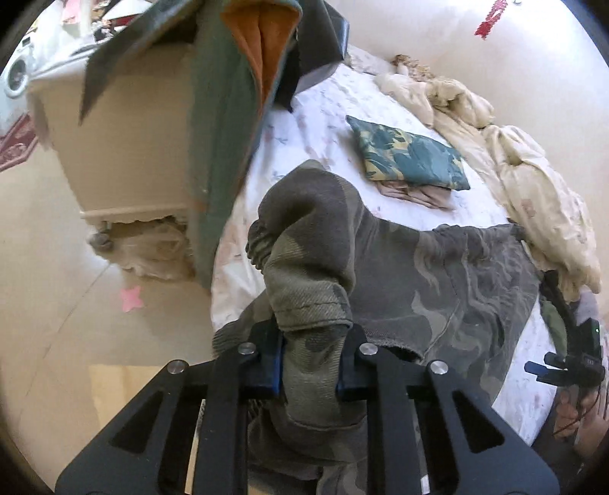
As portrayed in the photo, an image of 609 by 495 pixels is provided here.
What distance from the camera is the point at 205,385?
6.2 cm

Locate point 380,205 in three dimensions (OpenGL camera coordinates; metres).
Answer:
(0.113, 0.060, -0.337)

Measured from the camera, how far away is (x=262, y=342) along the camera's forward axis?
85 mm

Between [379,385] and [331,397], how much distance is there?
0.91 inches

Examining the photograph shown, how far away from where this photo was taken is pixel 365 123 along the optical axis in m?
0.368

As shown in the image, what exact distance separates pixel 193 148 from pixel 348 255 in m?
0.229

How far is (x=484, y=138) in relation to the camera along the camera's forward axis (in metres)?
0.770

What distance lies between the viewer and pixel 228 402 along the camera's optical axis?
0.052 metres

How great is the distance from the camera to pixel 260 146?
0.264m

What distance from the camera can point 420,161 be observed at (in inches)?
14.65

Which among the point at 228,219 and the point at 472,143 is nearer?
the point at 228,219

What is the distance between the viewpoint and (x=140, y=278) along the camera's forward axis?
21.52 inches

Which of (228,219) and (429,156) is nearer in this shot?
(228,219)

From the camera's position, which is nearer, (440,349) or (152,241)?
(440,349)

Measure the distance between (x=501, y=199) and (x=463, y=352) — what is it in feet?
2.654

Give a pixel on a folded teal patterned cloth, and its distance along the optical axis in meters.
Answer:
[411, 158], 0.366 meters

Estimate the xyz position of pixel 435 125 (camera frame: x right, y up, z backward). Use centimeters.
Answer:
(58.3, 53.4, -83.5)

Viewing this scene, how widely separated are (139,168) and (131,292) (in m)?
0.346

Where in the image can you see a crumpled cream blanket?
(533, 182)
